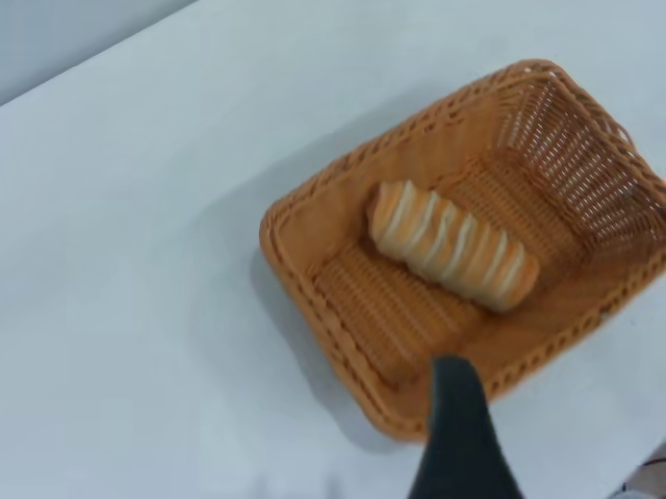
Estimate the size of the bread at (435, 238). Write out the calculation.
Physical size ≈ 13.4 cm
Edge pixels: (370, 203), (531, 289)
Size in pixels = √((531 - 370)² + (289 - 203)²) = 183 px
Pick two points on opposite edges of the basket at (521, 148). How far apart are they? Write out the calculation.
Physical size ≈ 19.2 cm
Edge pixels: (405, 121), (549, 360)
Size in pixels = √((549 - 405)² + (360 - 121)²) = 279 px
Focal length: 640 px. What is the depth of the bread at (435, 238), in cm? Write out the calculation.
Distance = focal length × physical size / size in pixels = 640 × 13.4 / 183 = 46.9 cm
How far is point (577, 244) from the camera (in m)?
0.52
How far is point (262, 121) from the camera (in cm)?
54.9
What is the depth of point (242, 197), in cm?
51.5
